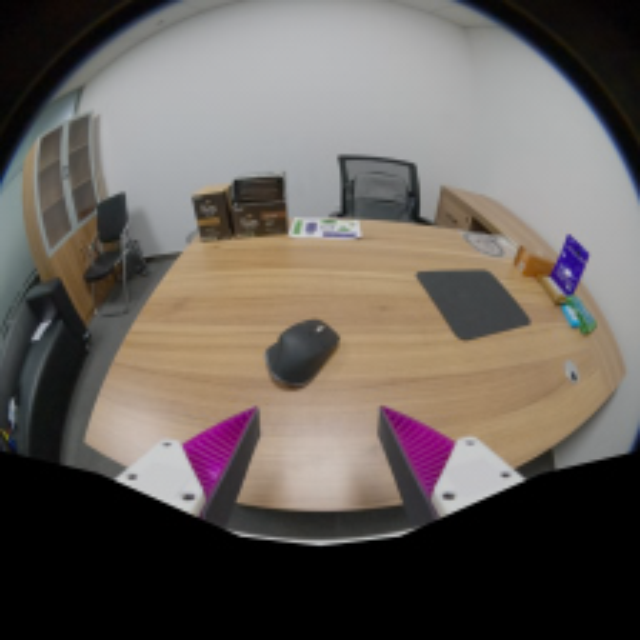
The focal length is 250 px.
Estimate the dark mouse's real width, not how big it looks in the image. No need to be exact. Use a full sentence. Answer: The dark mouse is approximately 7cm in width.
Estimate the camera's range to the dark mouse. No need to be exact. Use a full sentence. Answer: The distance from the camera to the dark mouse is 33cm.
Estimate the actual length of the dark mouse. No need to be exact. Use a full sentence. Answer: At full length, the dark mouse measures close to 11cm.
